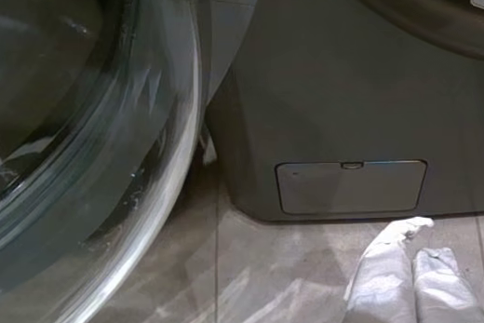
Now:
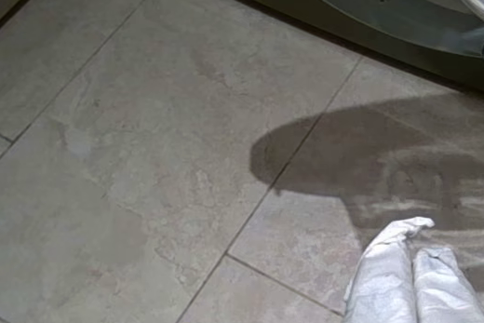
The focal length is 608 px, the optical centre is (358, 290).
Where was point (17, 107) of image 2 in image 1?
out of view
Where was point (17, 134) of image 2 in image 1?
out of view
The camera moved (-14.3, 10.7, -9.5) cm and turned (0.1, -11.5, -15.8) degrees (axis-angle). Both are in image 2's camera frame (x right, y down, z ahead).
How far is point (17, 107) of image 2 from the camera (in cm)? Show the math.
Same point in image 1: out of view, so can't triangulate
Depth by eye ~ 85.1 cm
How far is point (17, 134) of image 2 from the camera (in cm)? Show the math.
Same point in image 1: out of view, so can't triangulate
Depth by eye ~ 83.5 cm
